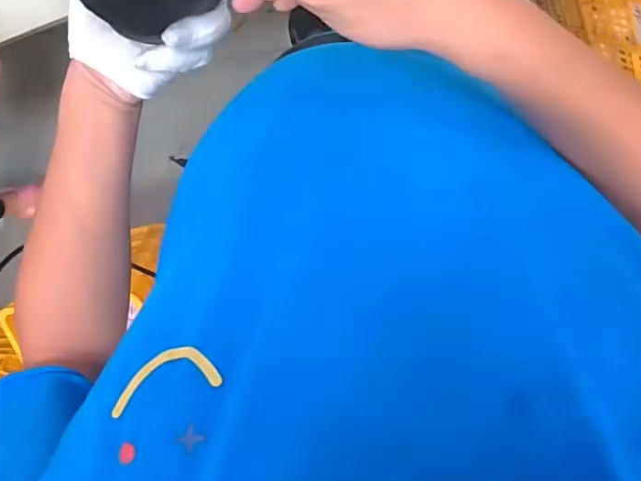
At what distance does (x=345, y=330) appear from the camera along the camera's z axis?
8.81 inches

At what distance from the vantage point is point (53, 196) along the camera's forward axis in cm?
36.8

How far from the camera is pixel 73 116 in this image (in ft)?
1.19

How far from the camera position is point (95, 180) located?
37.0 centimetres

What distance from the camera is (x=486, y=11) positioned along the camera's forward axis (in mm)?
226
